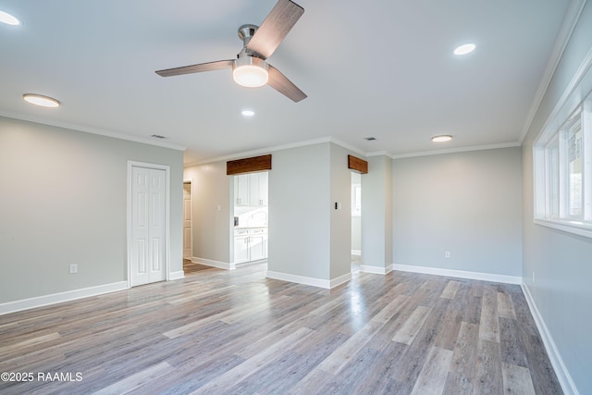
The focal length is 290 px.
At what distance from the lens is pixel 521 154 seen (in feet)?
15.7

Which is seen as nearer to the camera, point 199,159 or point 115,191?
point 115,191

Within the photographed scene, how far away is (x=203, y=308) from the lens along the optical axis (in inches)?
144

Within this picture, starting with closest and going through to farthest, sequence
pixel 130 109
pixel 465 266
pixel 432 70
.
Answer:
pixel 432 70 → pixel 130 109 → pixel 465 266

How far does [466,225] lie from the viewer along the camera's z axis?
5293 mm

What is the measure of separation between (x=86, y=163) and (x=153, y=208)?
120cm

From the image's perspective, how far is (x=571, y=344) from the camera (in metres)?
1.92

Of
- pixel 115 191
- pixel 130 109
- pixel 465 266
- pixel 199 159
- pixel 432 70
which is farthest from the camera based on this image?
pixel 199 159

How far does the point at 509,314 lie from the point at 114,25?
4816 mm

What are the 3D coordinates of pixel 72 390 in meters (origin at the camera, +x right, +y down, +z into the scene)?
(-1.57, 1.36, 2.01)

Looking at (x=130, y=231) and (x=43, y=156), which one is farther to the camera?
(x=130, y=231)

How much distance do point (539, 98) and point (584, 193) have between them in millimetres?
1677

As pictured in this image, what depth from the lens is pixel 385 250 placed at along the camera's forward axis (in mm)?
5645

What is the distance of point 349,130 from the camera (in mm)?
4285

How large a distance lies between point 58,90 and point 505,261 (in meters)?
6.72

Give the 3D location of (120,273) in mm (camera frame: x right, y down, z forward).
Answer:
(-2763, 1196, 4504)

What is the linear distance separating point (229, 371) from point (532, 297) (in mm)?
3764

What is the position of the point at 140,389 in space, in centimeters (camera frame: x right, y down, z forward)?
(-109, 135, 200)

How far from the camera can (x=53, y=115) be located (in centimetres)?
363

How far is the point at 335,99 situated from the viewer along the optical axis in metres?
3.08

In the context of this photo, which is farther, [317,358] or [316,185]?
[316,185]

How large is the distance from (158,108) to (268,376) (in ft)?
9.97

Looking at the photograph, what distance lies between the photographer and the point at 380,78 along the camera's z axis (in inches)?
101
